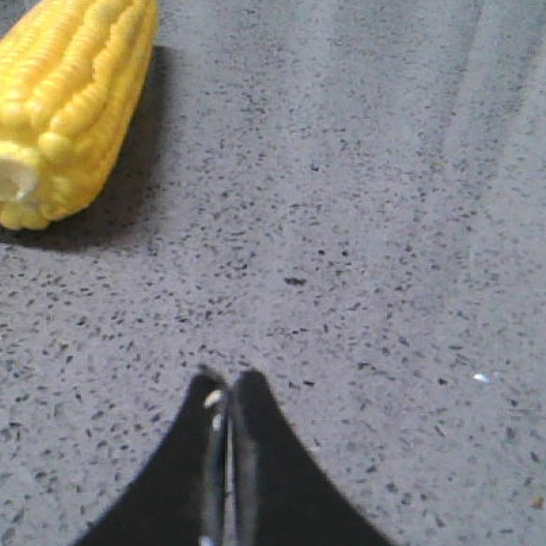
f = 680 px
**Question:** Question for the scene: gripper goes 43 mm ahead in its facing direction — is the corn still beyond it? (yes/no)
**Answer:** Yes.

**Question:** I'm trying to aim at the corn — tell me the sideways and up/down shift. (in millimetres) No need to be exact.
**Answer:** Left: 52 mm and up: 33 mm.

